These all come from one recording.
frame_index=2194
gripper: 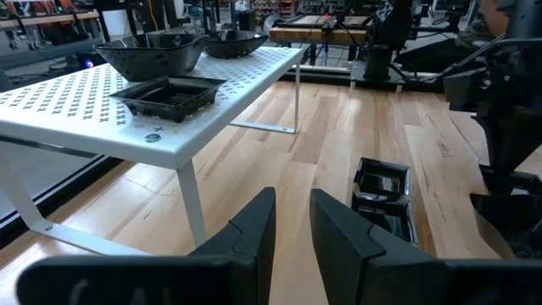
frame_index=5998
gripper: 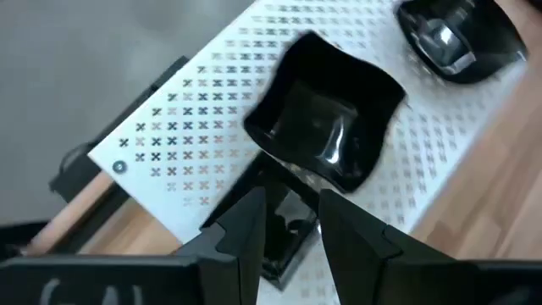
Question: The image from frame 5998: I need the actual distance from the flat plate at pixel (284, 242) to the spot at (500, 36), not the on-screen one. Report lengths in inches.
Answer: 11.7 in

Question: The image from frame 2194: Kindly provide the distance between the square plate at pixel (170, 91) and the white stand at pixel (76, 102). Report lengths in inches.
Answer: 3.0 in

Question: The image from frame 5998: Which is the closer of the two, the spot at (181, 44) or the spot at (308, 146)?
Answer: the spot at (308, 146)

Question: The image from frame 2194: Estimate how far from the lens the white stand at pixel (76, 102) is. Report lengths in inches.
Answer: 9.0 in

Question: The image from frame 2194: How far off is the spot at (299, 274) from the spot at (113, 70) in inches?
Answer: 12.1 in

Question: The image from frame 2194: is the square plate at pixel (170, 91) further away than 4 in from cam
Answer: yes

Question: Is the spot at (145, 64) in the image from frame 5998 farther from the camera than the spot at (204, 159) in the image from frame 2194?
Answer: yes

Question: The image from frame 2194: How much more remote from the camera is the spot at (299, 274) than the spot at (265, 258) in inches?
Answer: 7.0 in

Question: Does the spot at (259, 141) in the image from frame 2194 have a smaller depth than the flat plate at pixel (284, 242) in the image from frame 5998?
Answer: no

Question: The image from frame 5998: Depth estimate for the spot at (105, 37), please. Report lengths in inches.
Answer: 47.9 in

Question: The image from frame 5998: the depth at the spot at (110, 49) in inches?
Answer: 47.4 in

